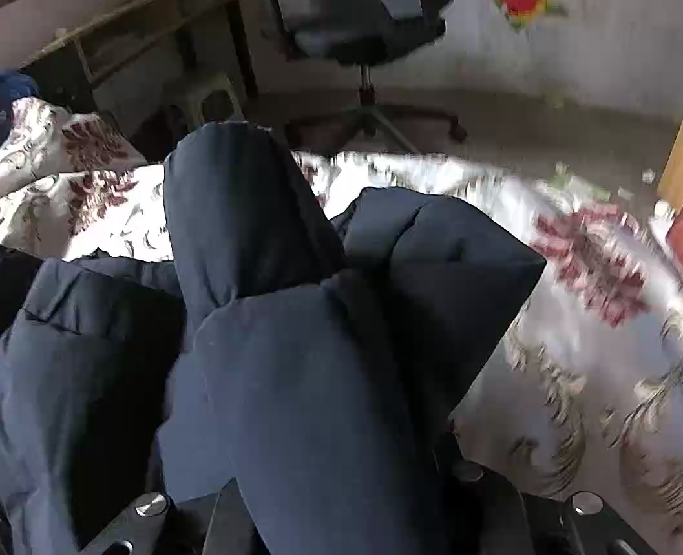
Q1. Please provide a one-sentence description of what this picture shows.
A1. A dark padded garment lies in front of a gripper on a pale floral cloth, with part of a room visible beyond it.

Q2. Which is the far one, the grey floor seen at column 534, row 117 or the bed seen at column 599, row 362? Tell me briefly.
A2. The grey floor is deeper.

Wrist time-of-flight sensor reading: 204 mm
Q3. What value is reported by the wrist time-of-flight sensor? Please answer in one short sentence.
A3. The wrist time-of-flight sensor reports 204 mm.

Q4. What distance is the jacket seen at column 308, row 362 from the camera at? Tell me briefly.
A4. Roughly 70 millimetres from the viewpoint.

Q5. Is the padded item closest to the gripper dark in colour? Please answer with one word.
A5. Yes

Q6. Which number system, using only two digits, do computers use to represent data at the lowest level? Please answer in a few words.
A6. The binary system.

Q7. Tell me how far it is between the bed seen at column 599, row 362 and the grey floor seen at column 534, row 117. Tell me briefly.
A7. It comes to 1598 millimetres.

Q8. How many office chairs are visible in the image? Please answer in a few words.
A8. One office chair.

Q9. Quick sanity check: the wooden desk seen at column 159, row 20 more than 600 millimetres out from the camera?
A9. Yes.

